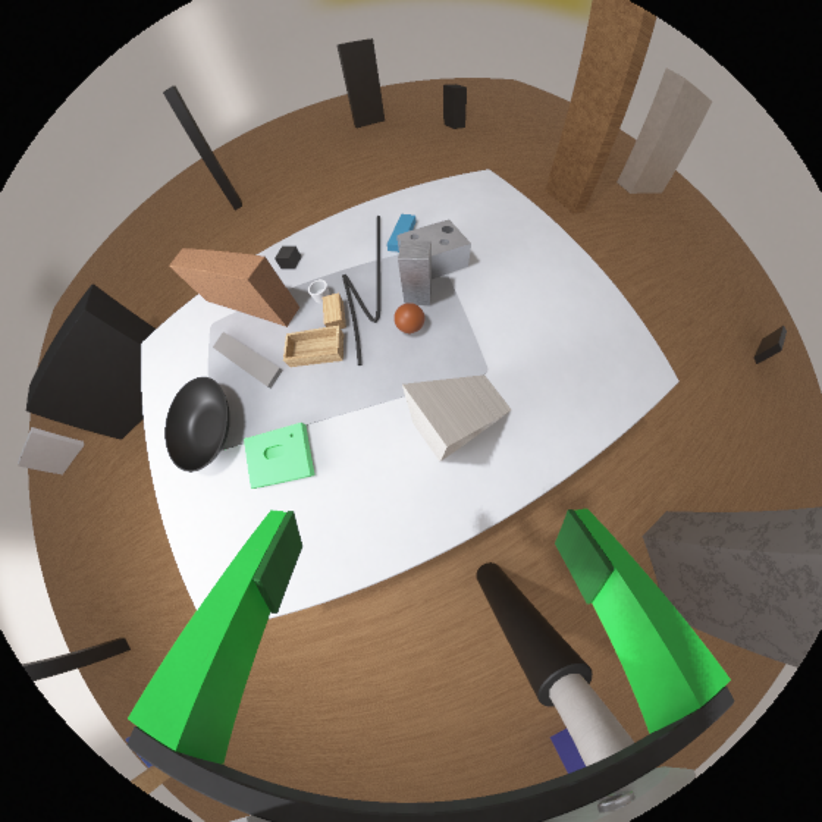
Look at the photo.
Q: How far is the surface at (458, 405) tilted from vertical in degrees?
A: About 38 deg.
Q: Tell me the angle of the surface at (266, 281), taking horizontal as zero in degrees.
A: About 90 deg.
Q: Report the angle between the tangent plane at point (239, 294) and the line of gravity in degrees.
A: About 0 deg.
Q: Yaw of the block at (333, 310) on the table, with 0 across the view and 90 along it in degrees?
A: About 79 deg.
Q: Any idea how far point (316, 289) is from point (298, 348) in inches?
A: About 4 inches.
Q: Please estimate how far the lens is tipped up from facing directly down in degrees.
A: About 15 deg.
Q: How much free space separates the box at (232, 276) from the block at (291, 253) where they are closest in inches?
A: About 3 inches.
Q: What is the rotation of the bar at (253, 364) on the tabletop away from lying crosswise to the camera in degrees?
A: About 30 deg.
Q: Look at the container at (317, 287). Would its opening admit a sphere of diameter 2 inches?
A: No.
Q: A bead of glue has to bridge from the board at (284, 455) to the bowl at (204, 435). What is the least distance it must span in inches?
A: About 1 inch.
